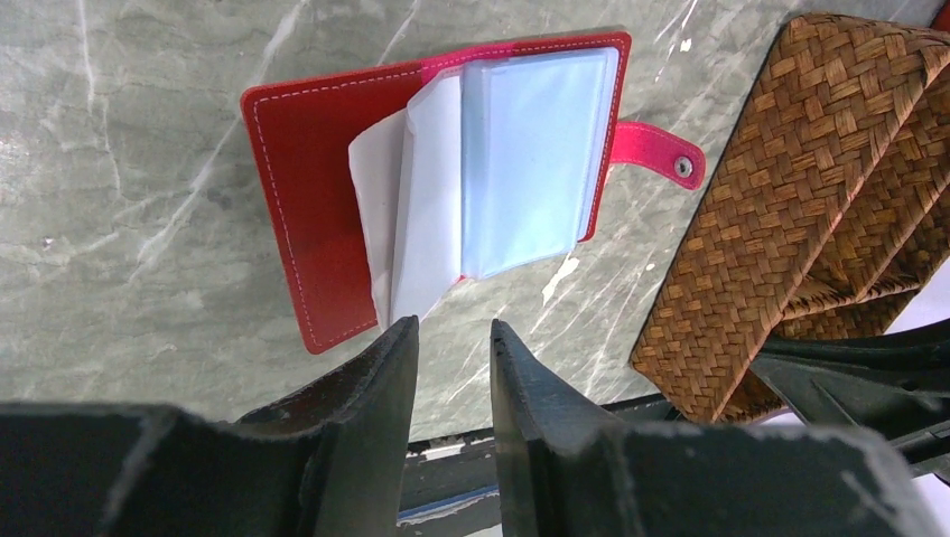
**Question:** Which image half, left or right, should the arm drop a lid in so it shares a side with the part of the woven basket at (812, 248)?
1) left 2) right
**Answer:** 2) right

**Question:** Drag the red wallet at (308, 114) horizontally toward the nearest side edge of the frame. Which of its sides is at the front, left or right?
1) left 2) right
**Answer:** 1) left

